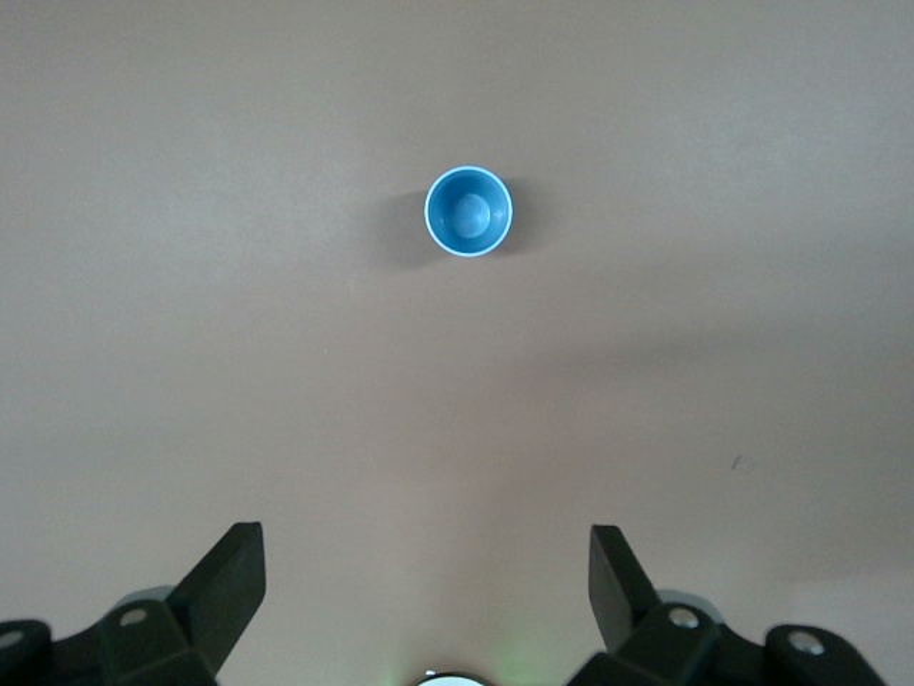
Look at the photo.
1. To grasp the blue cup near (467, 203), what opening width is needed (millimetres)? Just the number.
85
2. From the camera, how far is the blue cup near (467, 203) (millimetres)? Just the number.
572
